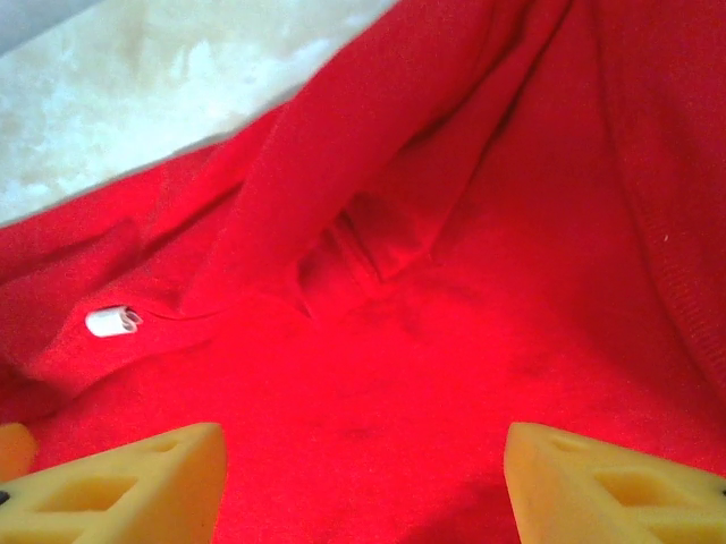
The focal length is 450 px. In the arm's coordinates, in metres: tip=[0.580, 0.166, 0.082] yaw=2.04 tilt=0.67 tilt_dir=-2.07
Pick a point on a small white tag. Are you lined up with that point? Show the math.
Small white tag: pixel (115, 323)
Where the gripper would land, going straight down: (441, 395)
Error right in the image ≈ -0.120 m
Error up in the image ≈ 0.025 m
Image right, in the arm's axes = (cos(yaw), sin(yaw)) = (cos(2.04), sin(2.04)) = (-0.452, 0.892)
Image up, in the arm's axes = (-sin(yaw), cos(yaw)) = (-0.892, -0.452)
Move = error right · image right + error up · image up = -0.120 · (-0.452, 0.892) + 0.025 · (-0.892, -0.452) = (0.032, -0.118) m
New position = tip + move = (0.580, 0.166) + (0.032, -0.118) = (0.612, 0.048) m
Length of the move = √(0.032² + (-0.118)²) = 0.122 m
Lined up (within 0.02 m)? 0.122 ≥ 0.02, so no
